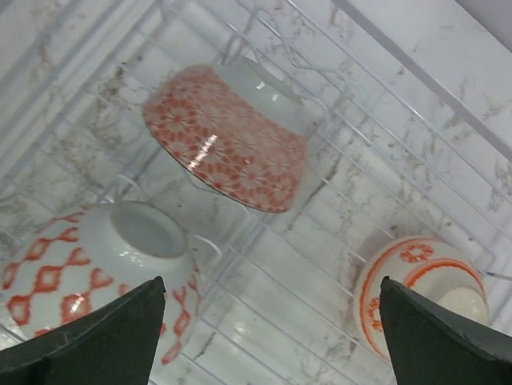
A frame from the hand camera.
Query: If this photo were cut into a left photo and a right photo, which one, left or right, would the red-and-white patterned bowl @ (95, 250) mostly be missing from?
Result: right
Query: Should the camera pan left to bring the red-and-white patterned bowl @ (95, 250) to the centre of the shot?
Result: yes
